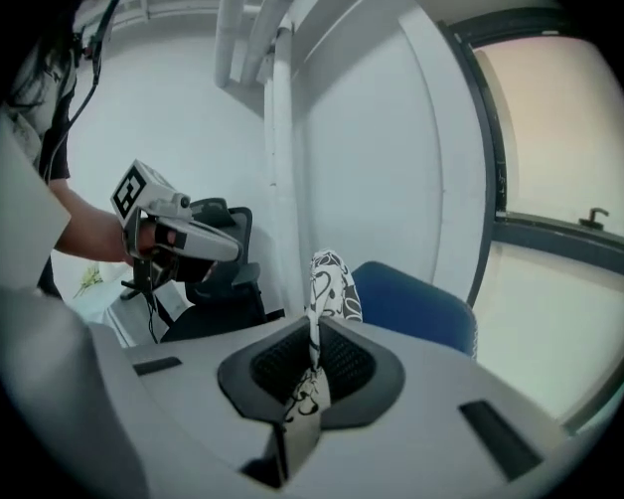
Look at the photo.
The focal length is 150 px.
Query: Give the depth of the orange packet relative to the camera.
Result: I can't find the orange packet in this picture.
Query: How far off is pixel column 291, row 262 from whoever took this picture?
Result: About 75 centimetres.
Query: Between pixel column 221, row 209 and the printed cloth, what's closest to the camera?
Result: The printed cloth.
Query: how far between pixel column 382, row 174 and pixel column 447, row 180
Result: About 22 centimetres.
